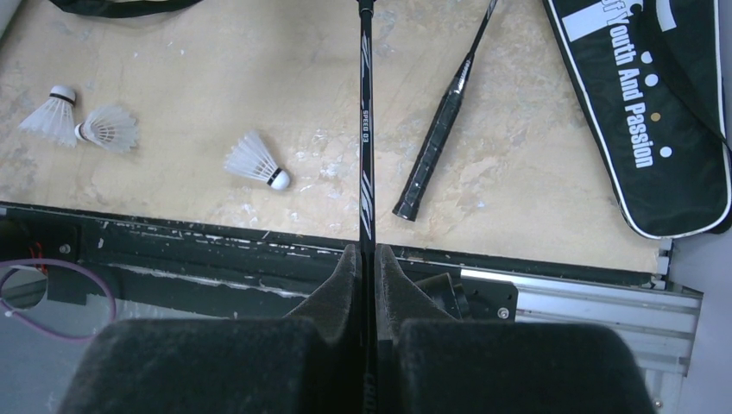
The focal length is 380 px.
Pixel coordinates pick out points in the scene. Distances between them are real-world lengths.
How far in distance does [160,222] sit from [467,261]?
433 millimetres

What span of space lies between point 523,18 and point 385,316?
0.47 m

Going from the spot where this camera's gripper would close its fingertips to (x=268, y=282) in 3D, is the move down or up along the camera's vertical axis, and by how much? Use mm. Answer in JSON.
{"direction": "down", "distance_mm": 77}

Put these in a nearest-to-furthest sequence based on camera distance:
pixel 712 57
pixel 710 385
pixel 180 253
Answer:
pixel 712 57, pixel 710 385, pixel 180 253

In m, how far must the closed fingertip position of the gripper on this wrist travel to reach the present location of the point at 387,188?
0.33

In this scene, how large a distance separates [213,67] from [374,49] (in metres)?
0.22

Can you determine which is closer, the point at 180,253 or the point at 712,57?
the point at 712,57

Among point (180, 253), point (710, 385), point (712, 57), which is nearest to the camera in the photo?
point (712, 57)

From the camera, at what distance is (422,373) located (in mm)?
32

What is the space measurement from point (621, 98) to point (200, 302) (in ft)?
1.88

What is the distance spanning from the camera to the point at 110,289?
51.6 centimetres

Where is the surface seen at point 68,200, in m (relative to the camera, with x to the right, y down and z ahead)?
(-0.449, -0.019, 0.545)

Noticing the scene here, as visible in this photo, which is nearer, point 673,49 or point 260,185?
point 673,49

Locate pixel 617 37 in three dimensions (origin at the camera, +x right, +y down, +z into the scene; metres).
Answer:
(0.262, -0.188, 0.396)

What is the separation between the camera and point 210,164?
50.8 cm

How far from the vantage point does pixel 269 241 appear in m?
0.50

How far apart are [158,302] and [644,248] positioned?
63.0 cm

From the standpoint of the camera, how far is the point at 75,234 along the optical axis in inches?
21.07

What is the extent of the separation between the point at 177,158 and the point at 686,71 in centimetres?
61.1

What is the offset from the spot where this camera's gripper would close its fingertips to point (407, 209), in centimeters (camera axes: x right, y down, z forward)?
(4.3, -2.0, 29.7)

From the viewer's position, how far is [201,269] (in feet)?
1.68

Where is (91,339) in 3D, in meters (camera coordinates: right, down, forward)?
(-0.413, 0.184, 0.541)

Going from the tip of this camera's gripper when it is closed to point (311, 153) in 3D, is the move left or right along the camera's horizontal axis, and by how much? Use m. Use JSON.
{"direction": "left", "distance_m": 0.079}

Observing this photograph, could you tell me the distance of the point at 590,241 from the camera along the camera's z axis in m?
0.44

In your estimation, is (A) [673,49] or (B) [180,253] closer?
(A) [673,49]

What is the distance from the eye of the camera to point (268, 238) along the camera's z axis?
1.638ft

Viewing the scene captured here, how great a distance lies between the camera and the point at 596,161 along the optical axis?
43.5 cm
